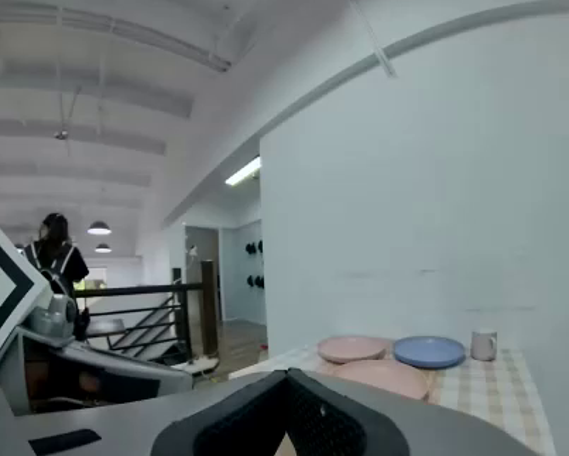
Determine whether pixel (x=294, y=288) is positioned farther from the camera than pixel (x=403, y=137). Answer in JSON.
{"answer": true}
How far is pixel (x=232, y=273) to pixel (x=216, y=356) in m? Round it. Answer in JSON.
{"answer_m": 2.8}
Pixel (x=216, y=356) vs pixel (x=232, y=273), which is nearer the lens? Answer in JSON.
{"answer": "pixel (x=216, y=356)"}
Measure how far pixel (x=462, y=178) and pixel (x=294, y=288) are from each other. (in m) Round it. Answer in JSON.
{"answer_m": 1.0}
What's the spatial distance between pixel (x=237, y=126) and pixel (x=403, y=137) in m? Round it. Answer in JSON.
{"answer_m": 1.5}
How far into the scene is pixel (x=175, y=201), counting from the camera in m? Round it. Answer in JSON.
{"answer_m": 3.1}
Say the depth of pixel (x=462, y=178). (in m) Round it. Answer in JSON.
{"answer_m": 0.7}
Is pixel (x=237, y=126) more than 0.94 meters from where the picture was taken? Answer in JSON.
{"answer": true}
